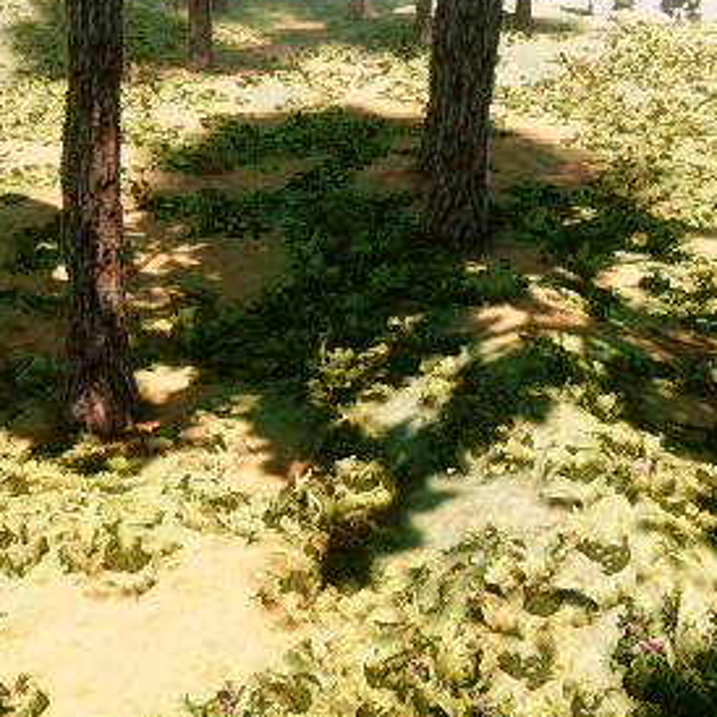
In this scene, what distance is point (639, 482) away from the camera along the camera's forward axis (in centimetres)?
663

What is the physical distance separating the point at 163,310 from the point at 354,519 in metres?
6.15

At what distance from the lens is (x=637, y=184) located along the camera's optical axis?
58.7 ft

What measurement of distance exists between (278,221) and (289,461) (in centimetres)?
819

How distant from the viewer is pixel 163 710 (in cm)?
588

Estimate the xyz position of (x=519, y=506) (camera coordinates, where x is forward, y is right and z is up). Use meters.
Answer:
(6.96, 1.25, -1.09)

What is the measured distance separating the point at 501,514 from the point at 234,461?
112 inches

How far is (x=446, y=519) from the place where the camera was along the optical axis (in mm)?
7274

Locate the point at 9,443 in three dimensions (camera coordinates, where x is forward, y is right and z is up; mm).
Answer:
(8987, -3699, -830)

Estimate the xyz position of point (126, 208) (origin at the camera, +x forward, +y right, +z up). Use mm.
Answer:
(16297, -4648, 3069)

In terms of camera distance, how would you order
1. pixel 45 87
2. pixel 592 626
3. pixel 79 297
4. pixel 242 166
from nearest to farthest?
pixel 592 626, pixel 79 297, pixel 242 166, pixel 45 87

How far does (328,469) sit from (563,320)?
3.52 metres

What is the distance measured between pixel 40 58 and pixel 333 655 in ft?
97.0

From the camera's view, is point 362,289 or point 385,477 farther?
point 362,289

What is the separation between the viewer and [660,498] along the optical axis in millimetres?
6661

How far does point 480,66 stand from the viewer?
12.2m

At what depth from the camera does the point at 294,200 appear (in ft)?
54.2

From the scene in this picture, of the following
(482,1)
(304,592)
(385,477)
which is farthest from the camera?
(482,1)

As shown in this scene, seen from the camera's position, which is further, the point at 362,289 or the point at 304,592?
the point at 362,289

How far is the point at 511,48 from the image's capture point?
94.8 feet

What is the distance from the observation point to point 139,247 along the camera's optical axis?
14461 mm

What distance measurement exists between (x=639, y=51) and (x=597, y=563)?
27.5 meters

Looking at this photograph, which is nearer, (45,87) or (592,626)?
(592,626)
